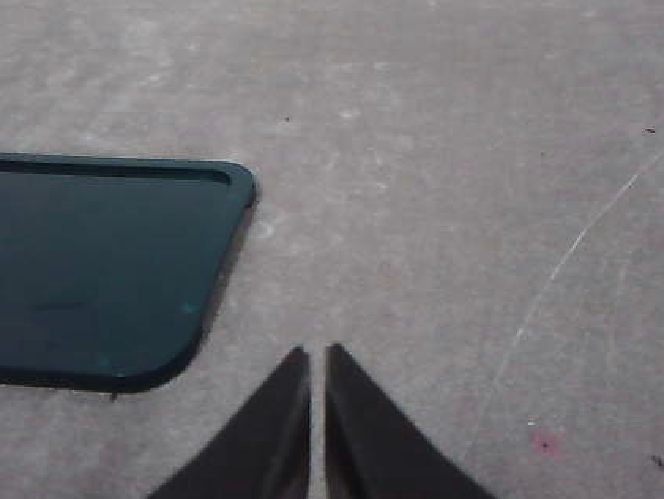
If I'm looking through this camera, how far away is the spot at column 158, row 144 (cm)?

43.2

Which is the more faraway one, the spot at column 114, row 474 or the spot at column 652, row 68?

spot at column 652, row 68

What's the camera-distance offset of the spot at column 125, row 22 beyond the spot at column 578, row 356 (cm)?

31.9

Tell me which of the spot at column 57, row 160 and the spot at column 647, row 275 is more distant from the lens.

spot at column 57, row 160

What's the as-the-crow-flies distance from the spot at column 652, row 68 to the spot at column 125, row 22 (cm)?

42.8

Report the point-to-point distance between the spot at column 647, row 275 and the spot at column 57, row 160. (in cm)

31.8

